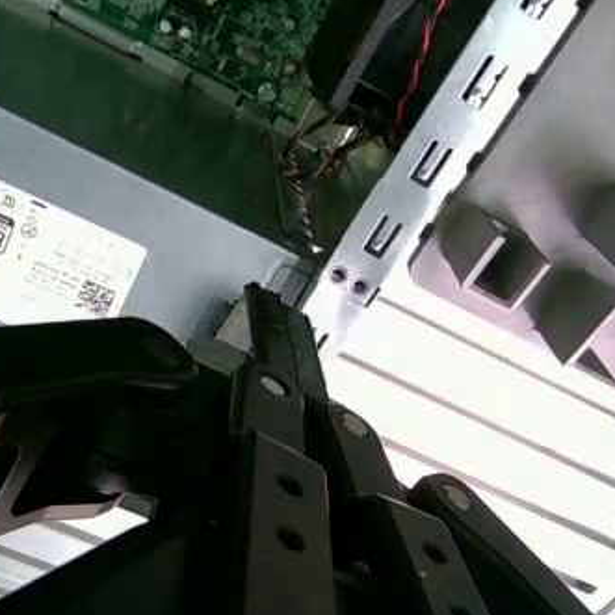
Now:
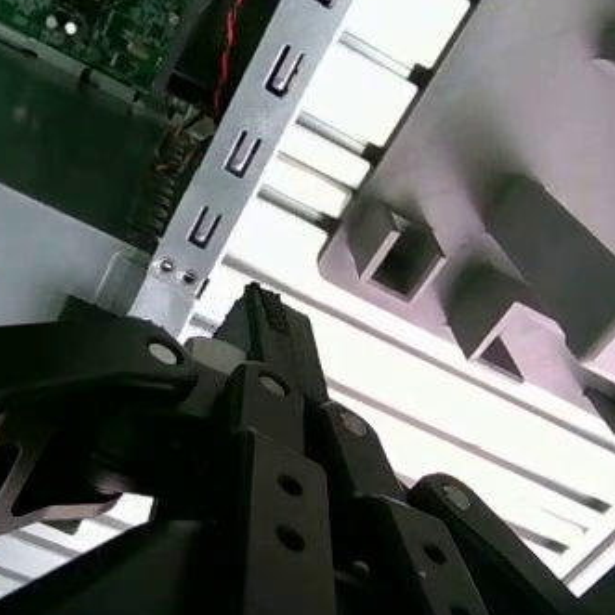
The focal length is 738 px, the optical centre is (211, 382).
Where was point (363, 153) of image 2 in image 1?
hidden
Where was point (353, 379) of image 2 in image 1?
[437, 386]
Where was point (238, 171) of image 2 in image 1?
[424, 181]
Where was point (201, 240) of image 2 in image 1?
[377, 249]
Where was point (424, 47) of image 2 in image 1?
[530, 53]
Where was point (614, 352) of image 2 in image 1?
out of view
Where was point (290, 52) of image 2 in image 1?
[492, 63]
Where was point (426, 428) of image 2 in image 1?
[509, 434]
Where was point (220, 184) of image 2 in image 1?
[403, 194]
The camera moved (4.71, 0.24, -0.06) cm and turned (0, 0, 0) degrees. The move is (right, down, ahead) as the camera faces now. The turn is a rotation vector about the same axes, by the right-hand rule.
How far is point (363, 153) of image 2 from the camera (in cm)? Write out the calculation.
In image 1: hidden, so can't triangulate
Estimated depth ≈ 35.1 cm
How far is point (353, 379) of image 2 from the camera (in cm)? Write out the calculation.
In image 1: (437, 386)
Lens distortion: small
With the camera's turn undone = (437, 386) rotated by (0, 0, 0) degrees = (437, 386)
Parallax in x = 437 - 353 = 84 px
Pixels from centre = 437 - 211 = 226 px
Depth = (focal length * move right - pixels from centre * move ahead) / parallax = (738 * 4.71 - 226 * (-0.06)) / 84 = (3475.98 - (-13.56)) / 84 = 3489.54 / 84 = 41.5 cm
